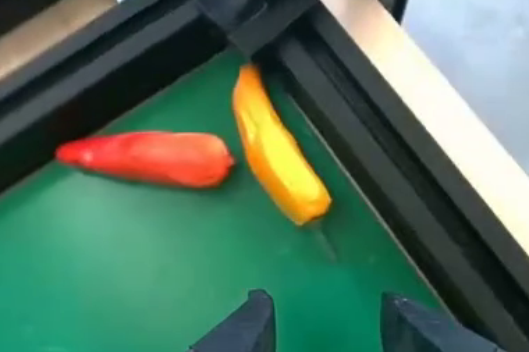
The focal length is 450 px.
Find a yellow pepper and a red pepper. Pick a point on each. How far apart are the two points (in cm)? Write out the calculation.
Yellow pepper: at (281, 170), depth ≈ 12.5 cm
Red pepper: at (183, 159), depth ≈ 13.1 cm
Offset across the image ≈ 2.9 cm
Depth offset = 13.1 − 12.5 = 0.6 cm
Total distance = √(offset across the image² + depth offset²) = √(2.9² + 0.6²) = 3.0 cm
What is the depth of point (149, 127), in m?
0.15
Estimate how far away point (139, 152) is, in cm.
13.3
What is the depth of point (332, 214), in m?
0.14
